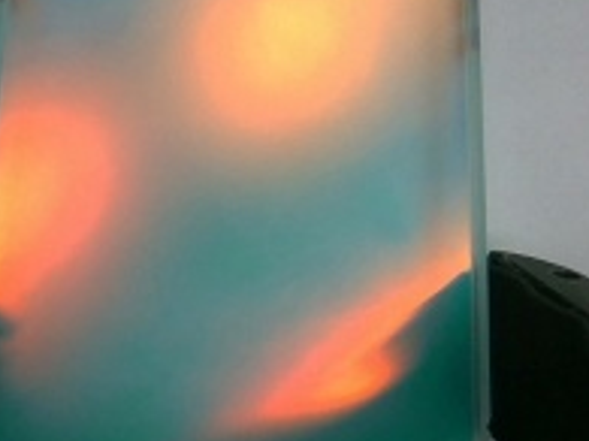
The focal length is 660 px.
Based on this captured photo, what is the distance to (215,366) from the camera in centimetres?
8.1

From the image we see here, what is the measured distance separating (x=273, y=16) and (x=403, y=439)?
0.194ft

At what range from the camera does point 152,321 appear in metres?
0.08

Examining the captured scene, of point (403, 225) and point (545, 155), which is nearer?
point (403, 225)

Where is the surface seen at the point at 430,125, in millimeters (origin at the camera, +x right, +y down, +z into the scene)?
(18, -13, 96)

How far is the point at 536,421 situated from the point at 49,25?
0.261ft

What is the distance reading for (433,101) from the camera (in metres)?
0.10

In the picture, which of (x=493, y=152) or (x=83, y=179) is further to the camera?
(x=493, y=152)

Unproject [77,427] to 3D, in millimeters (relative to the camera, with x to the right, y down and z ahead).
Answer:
(-27, 26, 76)

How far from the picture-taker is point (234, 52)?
9.2cm

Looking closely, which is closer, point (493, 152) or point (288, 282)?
point (288, 282)

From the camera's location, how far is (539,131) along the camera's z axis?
0.12 meters

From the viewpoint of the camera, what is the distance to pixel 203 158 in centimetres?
8.7

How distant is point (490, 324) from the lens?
88mm

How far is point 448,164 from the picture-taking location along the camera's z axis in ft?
0.31

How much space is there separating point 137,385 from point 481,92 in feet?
0.24

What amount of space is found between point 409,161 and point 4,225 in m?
0.06

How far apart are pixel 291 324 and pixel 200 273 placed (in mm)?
13

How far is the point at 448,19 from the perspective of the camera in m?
0.10

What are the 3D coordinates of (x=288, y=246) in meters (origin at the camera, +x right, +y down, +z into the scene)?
(-0.001, 0.003, 0.087)

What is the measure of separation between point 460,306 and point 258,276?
2.6cm
